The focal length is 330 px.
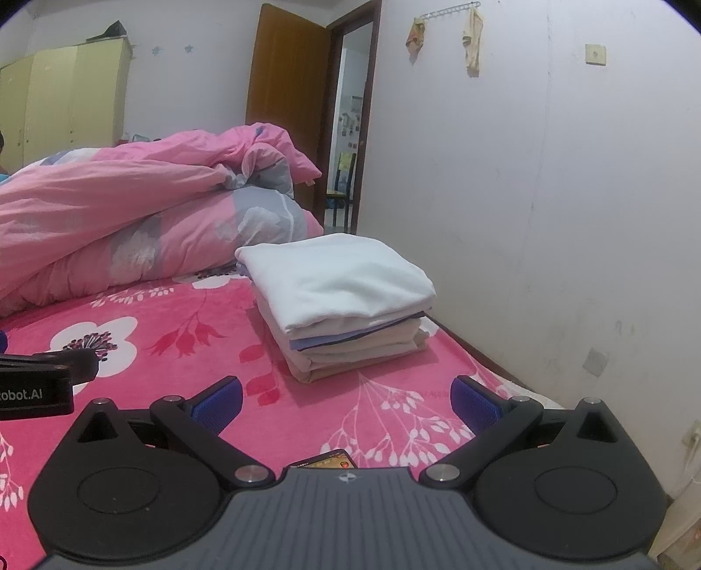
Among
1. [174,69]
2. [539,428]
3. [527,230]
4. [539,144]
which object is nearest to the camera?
[539,428]

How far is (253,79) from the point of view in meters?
1.849

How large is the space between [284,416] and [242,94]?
259.4 centimetres

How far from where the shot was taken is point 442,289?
165.4cm

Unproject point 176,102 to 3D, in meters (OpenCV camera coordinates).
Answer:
(-1.317, -1.534, 1.925)

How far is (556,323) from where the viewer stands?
1100 millimetres

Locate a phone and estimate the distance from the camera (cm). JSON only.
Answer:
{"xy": [331, 459], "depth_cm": 34.8}

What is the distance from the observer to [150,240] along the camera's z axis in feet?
2.128

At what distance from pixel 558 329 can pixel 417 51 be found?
1.551 m

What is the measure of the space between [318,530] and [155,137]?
2.784m

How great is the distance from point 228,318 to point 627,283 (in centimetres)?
120.5

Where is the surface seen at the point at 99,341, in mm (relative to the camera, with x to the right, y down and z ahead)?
(-465, 76, 480)

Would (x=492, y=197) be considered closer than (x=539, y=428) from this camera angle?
No

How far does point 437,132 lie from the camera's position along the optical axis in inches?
55.92

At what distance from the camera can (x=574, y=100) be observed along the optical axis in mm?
778

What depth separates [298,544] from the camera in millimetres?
39

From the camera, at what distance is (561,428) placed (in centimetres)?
7.2

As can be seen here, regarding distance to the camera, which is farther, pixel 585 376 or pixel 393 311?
pixel 585 376

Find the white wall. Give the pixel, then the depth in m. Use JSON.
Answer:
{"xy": [548, 219], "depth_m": 1.036}
